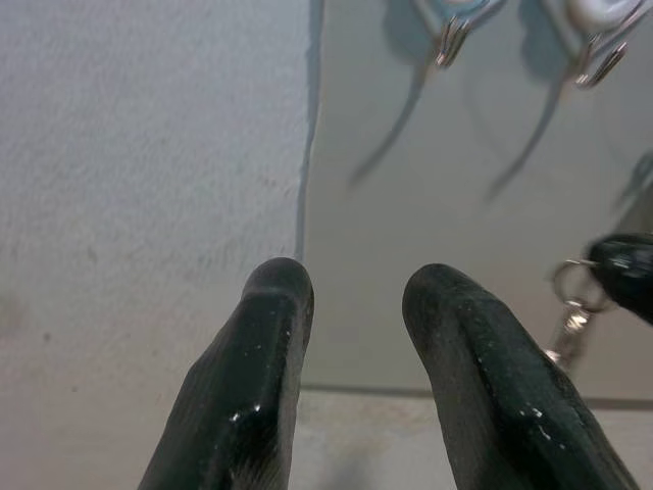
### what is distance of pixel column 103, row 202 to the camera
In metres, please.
0.189 m

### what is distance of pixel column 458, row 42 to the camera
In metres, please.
0.175 m

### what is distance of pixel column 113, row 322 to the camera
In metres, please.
0.208 m

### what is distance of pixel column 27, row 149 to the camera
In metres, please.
0.179 m

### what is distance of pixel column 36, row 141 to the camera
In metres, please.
0.179 m

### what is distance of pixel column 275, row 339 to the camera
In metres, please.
0.067 m

